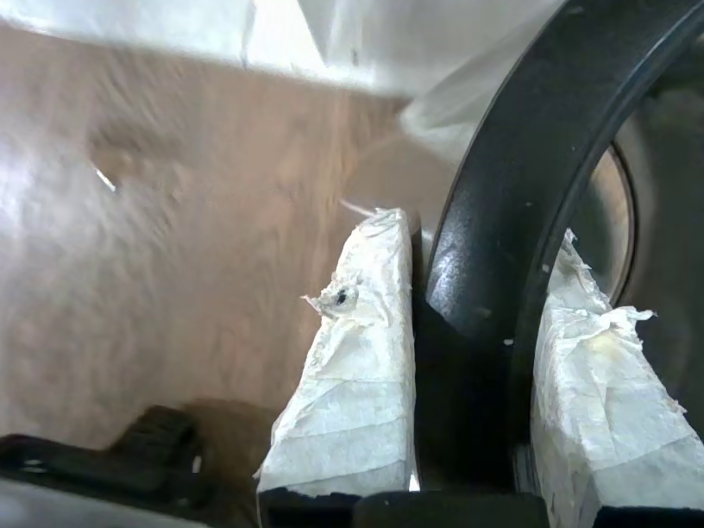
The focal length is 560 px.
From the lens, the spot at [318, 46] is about 71.3 cm away.
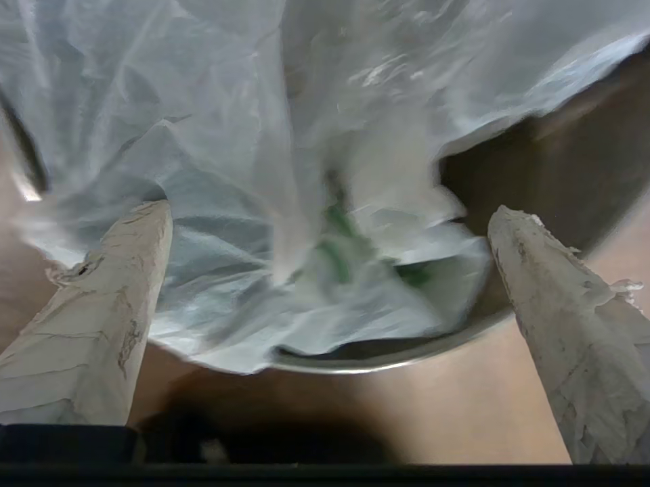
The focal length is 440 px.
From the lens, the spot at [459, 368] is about 59.7 cm away.
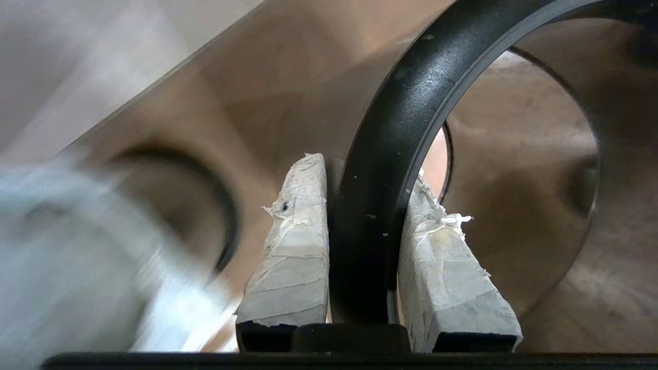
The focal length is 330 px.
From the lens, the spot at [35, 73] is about 45.9 cm away.
